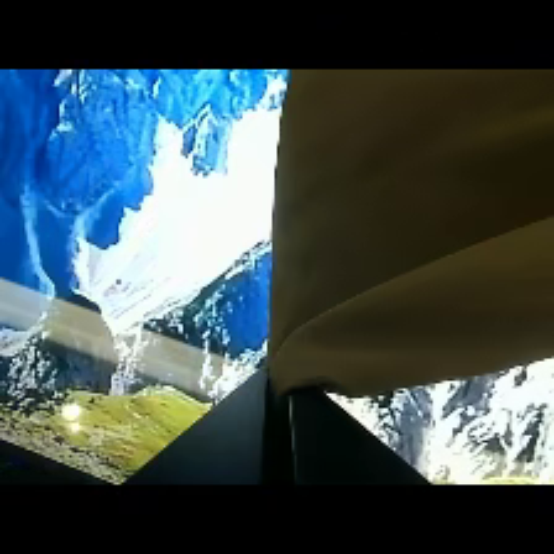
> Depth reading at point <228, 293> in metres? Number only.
0.28
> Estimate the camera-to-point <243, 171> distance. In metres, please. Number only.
0.26
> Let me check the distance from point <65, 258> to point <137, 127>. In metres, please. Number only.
0.07
